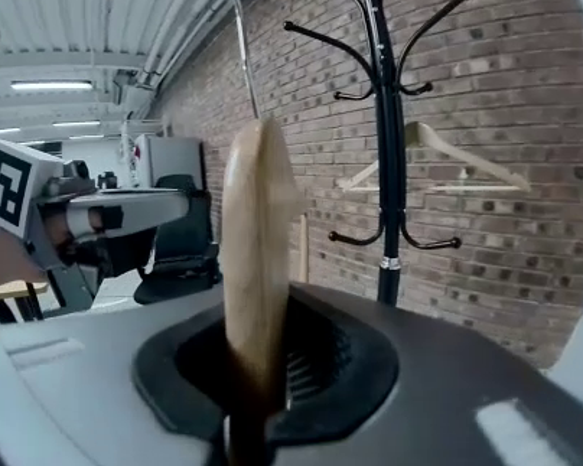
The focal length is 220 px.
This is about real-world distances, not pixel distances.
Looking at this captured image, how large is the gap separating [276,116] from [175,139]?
3.826 feet

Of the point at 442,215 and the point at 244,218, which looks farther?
the point at 442,215

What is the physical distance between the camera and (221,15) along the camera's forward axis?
1.169m

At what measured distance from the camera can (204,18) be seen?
1122mm

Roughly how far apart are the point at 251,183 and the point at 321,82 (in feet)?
3.473

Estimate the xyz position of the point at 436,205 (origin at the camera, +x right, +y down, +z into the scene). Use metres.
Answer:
(0.526, -0.077, 0.722)

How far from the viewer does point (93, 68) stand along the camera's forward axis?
1.662 meters

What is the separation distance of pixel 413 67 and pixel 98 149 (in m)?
4.817

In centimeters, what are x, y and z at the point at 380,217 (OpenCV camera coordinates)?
(18.7, -2.9, 45.1)

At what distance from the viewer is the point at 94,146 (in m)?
2.935

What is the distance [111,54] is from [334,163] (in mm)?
3296

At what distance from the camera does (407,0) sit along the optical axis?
18.52 inches

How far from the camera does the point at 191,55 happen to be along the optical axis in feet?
5.637

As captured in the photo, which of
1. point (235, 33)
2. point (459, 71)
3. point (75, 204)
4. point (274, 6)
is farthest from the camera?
point (235, 33)

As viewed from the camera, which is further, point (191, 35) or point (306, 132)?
point (191, 35)

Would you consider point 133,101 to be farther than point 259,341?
Yes

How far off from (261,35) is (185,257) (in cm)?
162.5

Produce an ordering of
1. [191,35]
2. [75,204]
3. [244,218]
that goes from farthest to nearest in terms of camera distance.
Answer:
[191,35] > [75,204] > [244,218]

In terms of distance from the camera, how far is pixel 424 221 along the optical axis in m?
0.771

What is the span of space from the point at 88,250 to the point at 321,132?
1004mm

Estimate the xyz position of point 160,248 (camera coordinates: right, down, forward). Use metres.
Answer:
(-0.935, 0.150, 1.455)

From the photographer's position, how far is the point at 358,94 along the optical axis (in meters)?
0.770

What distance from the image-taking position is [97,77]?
208.6 cm
